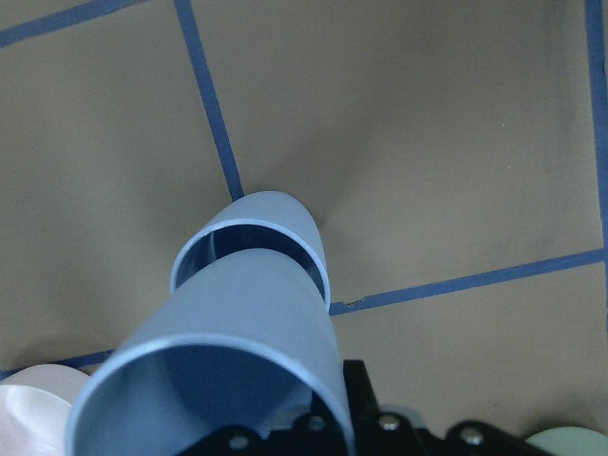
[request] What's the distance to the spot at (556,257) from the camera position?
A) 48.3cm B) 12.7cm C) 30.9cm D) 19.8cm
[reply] C) 30.9cm
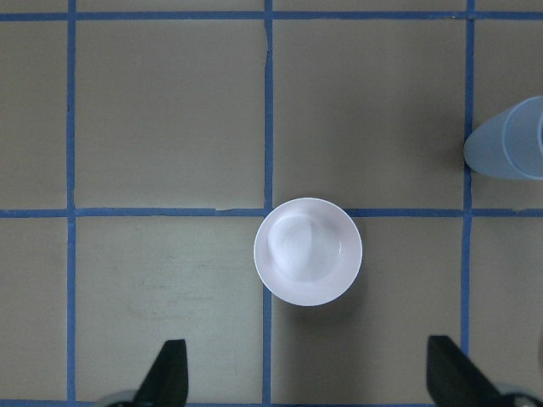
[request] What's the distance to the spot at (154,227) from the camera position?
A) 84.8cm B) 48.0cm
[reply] B) 48.0cm
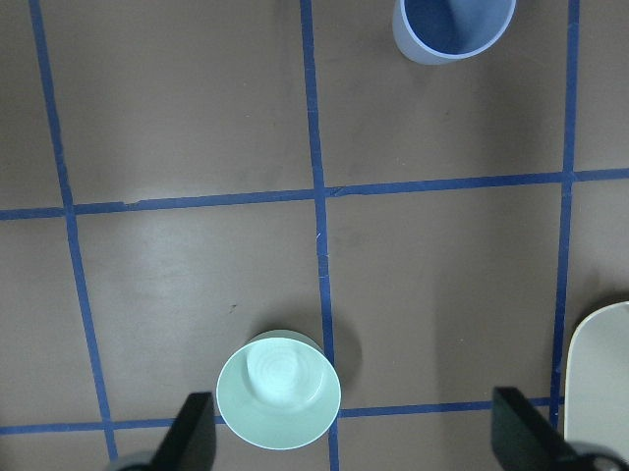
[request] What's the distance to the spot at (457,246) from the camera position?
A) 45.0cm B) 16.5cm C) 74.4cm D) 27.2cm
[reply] A) 45.0cm
